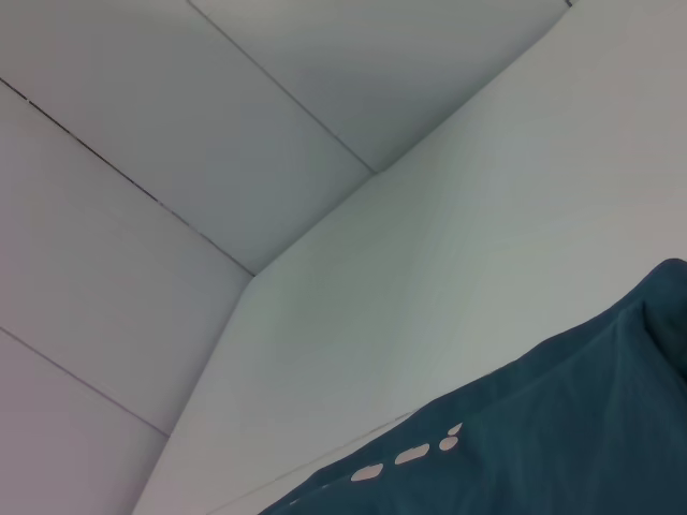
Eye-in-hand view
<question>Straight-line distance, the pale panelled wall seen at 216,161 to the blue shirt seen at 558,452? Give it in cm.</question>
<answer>84.4 cm</answer>
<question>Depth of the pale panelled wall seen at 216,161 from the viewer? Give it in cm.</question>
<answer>108.4 cm</answer>
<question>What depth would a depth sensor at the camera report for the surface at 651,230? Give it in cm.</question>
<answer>44.0 cm</answer>
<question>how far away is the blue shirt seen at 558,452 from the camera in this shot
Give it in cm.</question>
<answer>35.9 cm</answer>
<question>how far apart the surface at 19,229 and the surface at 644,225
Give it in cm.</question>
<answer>90.4 cm</answer>
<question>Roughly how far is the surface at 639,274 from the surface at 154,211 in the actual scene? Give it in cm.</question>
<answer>93.5 cm</answer>
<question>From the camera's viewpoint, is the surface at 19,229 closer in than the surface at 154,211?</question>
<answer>yes</answer>
